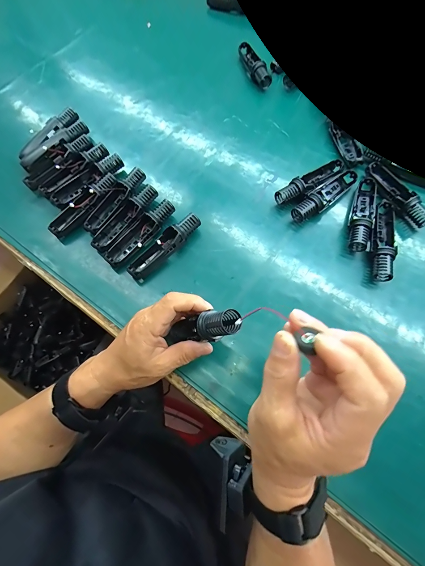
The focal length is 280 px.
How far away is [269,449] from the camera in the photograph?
0.200 m

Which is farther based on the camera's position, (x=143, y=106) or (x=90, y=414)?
(x=143, y=106)

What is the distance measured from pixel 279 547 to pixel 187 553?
0.146 metres

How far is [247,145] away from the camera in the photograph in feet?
1.573

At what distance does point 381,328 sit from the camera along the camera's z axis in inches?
14.16

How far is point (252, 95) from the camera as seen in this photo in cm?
52.9

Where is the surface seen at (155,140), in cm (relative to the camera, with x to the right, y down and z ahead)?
(-9.8, -24.6, 48.4)

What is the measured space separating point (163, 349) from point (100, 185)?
0.273 meters

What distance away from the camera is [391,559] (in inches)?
10.92

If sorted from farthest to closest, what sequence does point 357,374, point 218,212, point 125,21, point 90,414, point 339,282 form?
1. point 125,21
2. point 218,212
3. point 339,282
4. point 90,414
5. point 357,374

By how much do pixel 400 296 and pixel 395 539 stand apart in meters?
0.268

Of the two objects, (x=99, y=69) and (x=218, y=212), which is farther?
(x=99, y=69)

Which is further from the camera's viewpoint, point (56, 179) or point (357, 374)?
point (56, 179)

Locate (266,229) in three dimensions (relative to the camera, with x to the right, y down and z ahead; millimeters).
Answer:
(81, -81, 420)

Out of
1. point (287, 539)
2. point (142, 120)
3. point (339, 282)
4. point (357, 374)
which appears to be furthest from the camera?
point (142, 120)

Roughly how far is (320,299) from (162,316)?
219 millimetres

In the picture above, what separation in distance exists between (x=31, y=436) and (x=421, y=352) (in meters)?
0.458

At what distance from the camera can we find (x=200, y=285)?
0.392 meters

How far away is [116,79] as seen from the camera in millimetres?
537

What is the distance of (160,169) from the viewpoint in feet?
1.530

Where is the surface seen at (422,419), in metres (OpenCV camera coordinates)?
(0.241, 0.157, 0.322)

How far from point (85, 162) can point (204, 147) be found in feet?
0.639

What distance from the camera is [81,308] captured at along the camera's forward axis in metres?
0.378
